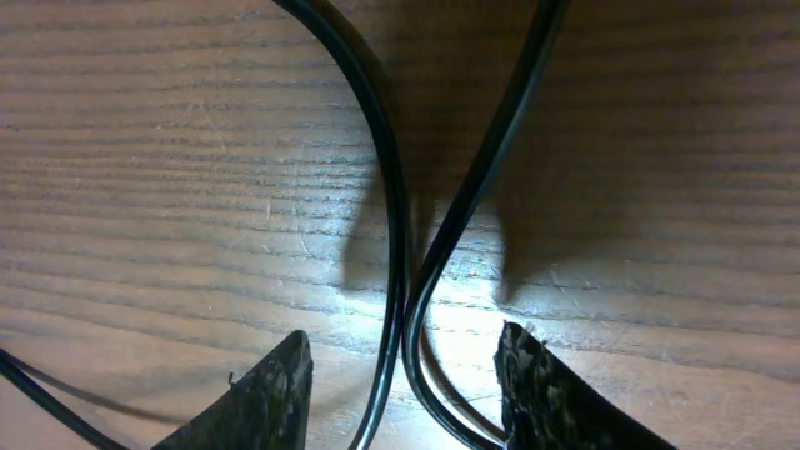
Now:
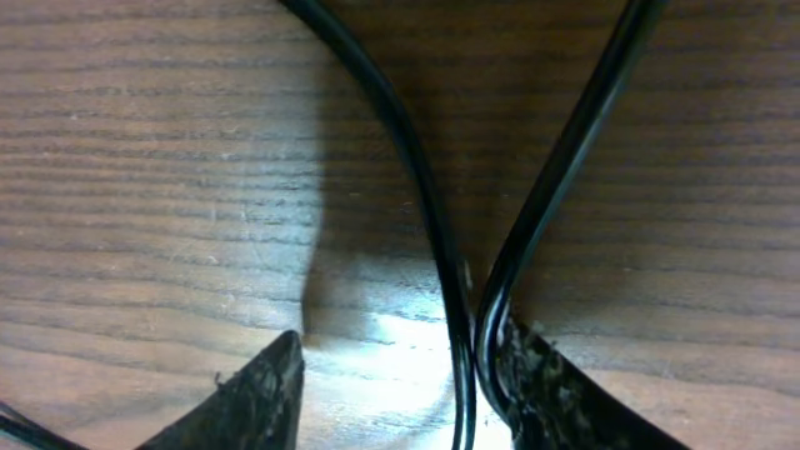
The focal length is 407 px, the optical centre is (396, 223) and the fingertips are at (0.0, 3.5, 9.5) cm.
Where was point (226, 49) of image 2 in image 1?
[287, 72]
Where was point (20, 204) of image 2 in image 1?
[108, 200]
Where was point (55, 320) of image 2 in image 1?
[130, 300]
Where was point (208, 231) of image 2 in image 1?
[263, 224]
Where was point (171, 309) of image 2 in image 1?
[227, 292]
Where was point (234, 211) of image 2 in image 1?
[286, 207]
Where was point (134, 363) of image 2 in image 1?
[192, 339]
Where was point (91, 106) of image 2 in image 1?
[173, 119]
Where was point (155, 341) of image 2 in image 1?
[212, 320]
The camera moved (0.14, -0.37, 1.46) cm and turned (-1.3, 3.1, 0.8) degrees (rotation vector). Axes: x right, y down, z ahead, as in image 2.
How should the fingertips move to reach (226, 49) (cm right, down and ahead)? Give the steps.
Same point in image 1: (287, 72)
Lens distortion: small
Corrected for the turn = (287, 72) rotated by (1.3, -3.1, -0.8) degrees = (260, 61)
Shift in x = 260 - 226 = 34 px
Pixels from centre = 260 - 396 = -136 px
Depth = (focal length × move right - pixels from centre × move ahead) / shift = (407 × 0.14 - (-136) × 1.46) / 34 = (56.98 - (-198.56)) / 34 = 255.54 / 34 = 7.5 cm
Right of the camera = (x - centre x) × depth / focal length = (226 - 396) × 7.5 / 407 = -3.1 cm
Down from the camera = (y - centre y) × depth / focal length = (49 - 223) × 7.5 / 407 = -3.2 cm
From the fingertips = (right, down, depth) - fingertips = (-3.1, -3.2, 7.5) - (0.0, 3.5, 9.5) = (-3.1, -6.7, -2.0) cm
Is that point where the fingertips would close? no
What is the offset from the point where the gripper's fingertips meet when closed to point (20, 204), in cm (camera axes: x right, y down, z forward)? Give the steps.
Same point in image 1: (108, 200)
Lens distortion: small
Corrected for the turn = (108, 200) rotated by (1.3, -3.1, -0.8) degrees = (73, 194)
Shift in x = 73 - 20 = 53 px
Pixels from centre = 73 - 396 = -323 px
Depth = (focal length × move right - pixels from centre × move ahead) / shift = (407 × 0.14 - (-323) × 1.46) / 53 = (56.98 - (-471.58)) / 53 = 528.56 / 53 = 10.0 cm
Right of the camera = (x - centre x) × depth / focal length = (20 - 396) × 10.0 / 407 = -9.2 cm
Down from the camera = (y - centre y) × depth / focal length = (204 - 223) × 10.0 / 407 = -0.5 cm
From the fingertips = (right, down, depth) - fingertips = (-9.2, -0.5, 10.0) - (0.0, 3.5, 9.5) = (-9.2, -4.0, 0.5) cm
Is that point where the fingertips would close? no
